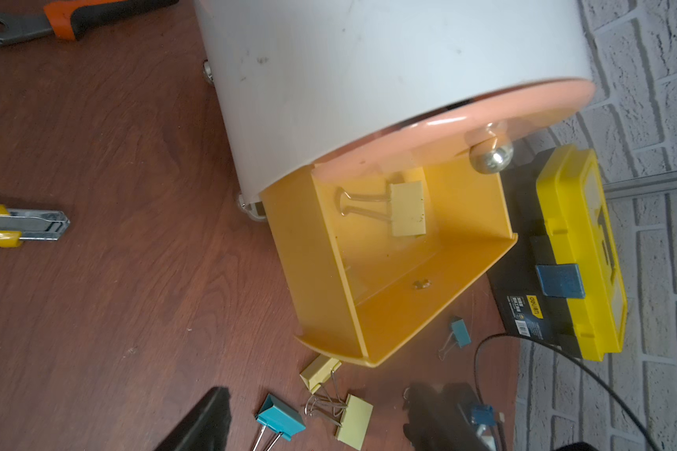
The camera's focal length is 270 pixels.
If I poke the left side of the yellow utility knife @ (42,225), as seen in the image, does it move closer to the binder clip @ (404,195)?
yes
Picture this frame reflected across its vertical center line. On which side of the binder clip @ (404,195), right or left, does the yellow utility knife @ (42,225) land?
right
